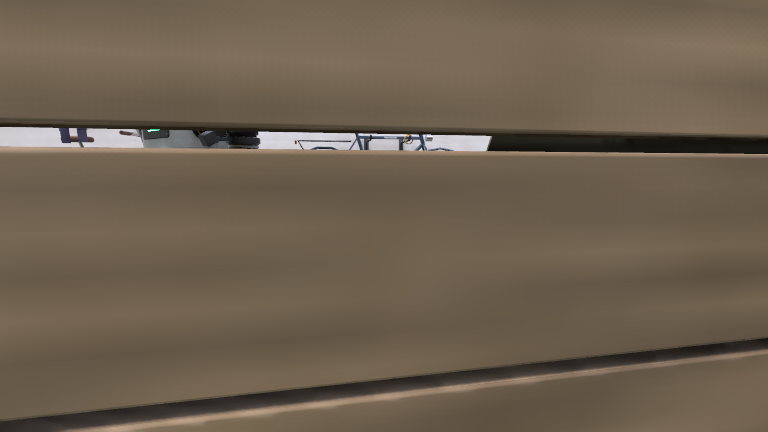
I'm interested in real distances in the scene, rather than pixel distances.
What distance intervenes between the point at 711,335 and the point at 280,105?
13.20 inches

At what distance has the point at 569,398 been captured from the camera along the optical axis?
224 mm

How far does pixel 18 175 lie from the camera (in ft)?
0.489

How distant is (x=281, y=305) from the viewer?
0.589 feet

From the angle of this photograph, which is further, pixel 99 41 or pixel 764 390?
pixel 764 390

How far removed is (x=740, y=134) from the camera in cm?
21.3

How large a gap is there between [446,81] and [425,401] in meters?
0.194

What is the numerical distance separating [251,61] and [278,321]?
0.137 m

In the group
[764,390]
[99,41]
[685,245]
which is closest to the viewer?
[99,41]

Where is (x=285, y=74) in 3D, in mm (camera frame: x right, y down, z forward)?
(-49, -71, 161)

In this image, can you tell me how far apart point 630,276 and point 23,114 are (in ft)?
1.140

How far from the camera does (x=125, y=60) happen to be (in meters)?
0.149

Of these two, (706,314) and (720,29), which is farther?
(706,314)

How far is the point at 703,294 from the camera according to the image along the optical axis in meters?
0.229

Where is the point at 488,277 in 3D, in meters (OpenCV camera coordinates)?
(0.064, 0.038, 0.198)

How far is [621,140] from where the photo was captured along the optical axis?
1.258ft

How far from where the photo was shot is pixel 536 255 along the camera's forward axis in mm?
202

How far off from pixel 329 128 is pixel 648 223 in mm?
213

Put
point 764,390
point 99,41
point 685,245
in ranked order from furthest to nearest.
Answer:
point 764,390, point 685,245, point 99,41

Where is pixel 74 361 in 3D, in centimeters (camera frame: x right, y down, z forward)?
(-16.0, 7.5, 16.6)

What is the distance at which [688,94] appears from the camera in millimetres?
201

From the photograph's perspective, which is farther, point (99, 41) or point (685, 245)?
point (685, 245)

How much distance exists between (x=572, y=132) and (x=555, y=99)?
0.90 inches
